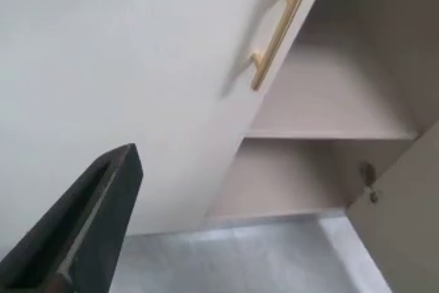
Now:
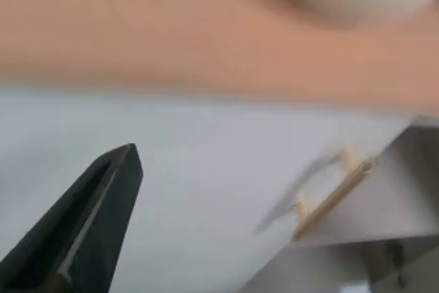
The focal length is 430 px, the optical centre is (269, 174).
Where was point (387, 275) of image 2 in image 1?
[359, 196]
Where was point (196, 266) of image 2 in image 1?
[171, 138]
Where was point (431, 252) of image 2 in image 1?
[397, 163]
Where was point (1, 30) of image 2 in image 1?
out of view
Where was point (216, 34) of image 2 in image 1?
out of view
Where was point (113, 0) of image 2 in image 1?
out of view
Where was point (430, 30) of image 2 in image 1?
out of view
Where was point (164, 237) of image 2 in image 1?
[137, 80]
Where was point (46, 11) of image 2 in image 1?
out of view
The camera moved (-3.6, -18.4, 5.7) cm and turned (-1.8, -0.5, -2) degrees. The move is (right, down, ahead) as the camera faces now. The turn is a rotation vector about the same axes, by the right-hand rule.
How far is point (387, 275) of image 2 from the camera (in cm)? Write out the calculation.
In image 1: (359, 196)
Lens distortion: small
Corrected for the turn = (359, 196) rotated by (1.8, 0.5, 2) degrees = (362, 186)
Shift in y = 186 - 275 = -89 px
Pixels from centre = 186 - 174 = 12 px
Depth = (focal length * move down - pixels from centre * move ahead) / shift = (430 * (-18.4) - 12 * 5.7) / (-89) = (-7912 - 68.4) / (-89) = -7980.4 / (-89) = 89.7 cm
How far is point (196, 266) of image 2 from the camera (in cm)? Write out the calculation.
In image 1: (171, 138)
Lens distortion: small
Corrected for the turn = (171, 138) rotated by (1.8, 0.5, 2) degrees = (176, 121)
Shift in y = 121 - 266 = -145 px
Pixels from centre = 121 - 174 = -53 px
Depth = (focal length * move down - pixels from centre * move ahead) / shift = (430 * (-18.4) - (-53) * 5.7) / (-145) = (-7912 - (-302.1)) / (-145) = -7609.9 / (-145) = 52.5 cm
